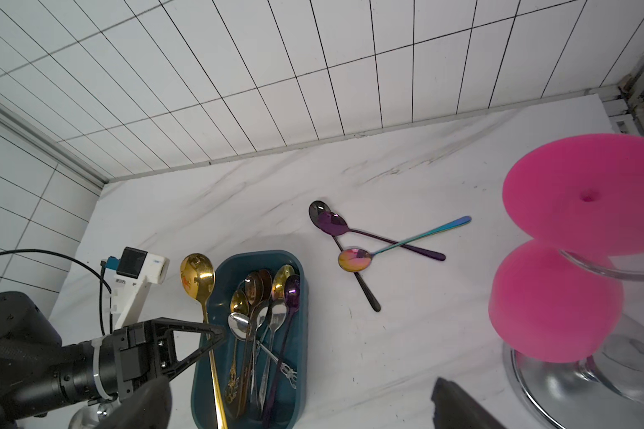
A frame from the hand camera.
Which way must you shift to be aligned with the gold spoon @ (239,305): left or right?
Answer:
left
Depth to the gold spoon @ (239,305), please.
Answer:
48.3 cm
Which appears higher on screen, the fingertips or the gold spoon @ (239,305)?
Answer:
the gold spoon @ (239,305)
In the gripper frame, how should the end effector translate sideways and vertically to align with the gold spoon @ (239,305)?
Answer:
left: 10.5 cm; down: 22.6 cm
